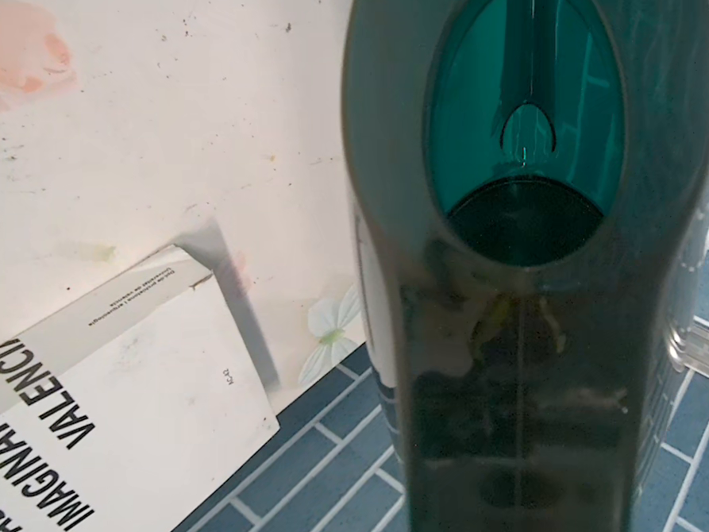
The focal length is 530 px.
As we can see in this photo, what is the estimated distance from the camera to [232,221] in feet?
1.318

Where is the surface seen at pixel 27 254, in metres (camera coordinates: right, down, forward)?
(-0.158, -0.005, 0.327)

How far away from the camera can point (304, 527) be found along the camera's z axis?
1.610 ft

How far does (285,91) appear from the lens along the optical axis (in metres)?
0.389

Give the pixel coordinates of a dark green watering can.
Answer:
(527, 113)

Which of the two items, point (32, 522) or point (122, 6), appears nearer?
point (122, 6)

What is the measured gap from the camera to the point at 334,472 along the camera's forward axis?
1.715 ft

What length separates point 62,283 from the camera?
34.4cm

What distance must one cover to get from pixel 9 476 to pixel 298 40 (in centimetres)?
27.9

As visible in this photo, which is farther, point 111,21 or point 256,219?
point 256,219

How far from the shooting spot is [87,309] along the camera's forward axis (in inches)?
13.68

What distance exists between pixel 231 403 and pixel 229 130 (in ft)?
0.569

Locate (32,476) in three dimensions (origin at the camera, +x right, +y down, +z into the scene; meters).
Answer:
(-0.158, 0.102, 0.329)

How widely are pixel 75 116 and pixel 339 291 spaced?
0.256m

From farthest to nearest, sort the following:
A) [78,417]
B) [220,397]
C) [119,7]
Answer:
[220,397] → [78,417] → [119,7]

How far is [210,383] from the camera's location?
38.6 centimetres

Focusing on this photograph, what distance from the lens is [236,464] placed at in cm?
43.9

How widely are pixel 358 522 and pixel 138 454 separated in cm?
20.4
